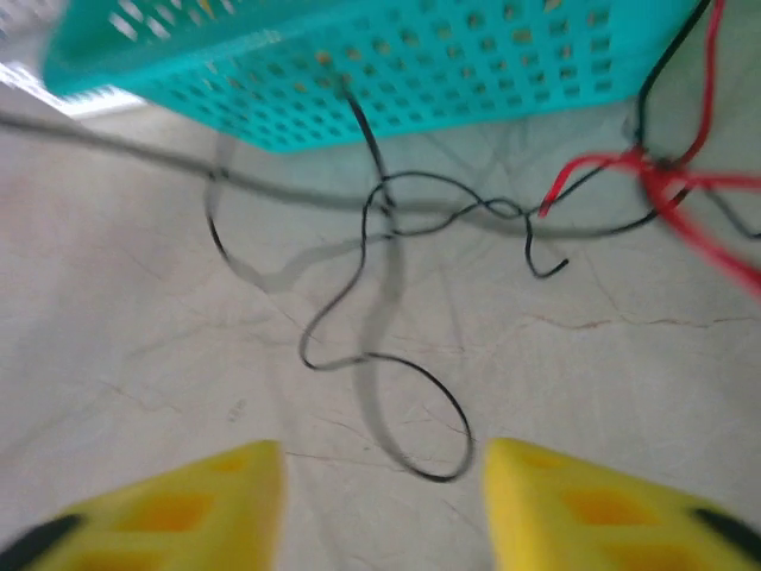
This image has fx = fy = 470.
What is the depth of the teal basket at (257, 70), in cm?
17.8
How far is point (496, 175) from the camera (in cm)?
19.9
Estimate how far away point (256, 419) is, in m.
0.213
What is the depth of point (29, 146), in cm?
42.9
